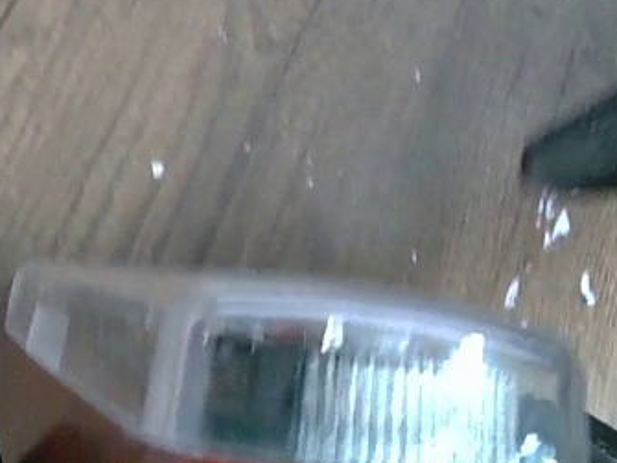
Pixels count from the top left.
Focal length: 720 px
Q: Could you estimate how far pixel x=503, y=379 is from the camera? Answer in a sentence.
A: The camera is 71 millimeters from pixel x=503, y=379.
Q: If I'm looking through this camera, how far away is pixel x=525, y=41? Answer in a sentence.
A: I'd estimate 330 millimeters.
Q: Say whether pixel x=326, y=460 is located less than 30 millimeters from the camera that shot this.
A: no
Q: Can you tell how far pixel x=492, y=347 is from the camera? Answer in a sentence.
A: The depth is 72 millimeters.
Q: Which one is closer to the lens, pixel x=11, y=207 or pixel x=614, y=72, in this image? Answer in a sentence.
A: Pixel x=11, y=207 is nearer.
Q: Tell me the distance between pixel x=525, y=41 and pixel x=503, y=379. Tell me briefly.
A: Somewhere around 288 millimeters.
